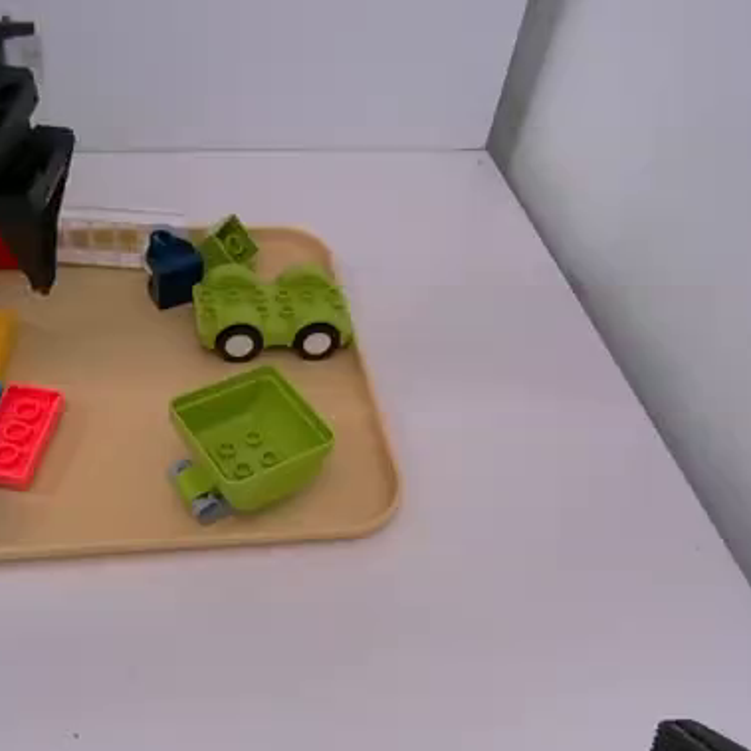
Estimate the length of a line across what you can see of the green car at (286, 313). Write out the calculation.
Real span ≈ 9.4 cm
Edges: (197, 313), (349, 313)
Apparent span = 349 - 197 = 152 px
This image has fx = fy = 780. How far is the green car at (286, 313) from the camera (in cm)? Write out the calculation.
Distance = focal length · real span / apparent span = 780 · 9.4 / 152 = 48.2 cm
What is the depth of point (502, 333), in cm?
52.7
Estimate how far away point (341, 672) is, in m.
0.359
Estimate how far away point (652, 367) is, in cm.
51.8
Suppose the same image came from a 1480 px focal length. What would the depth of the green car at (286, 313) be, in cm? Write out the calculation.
Distance = focal length · real span / apparent span = 1480 · 9.4 / 152 = 91.5 cm
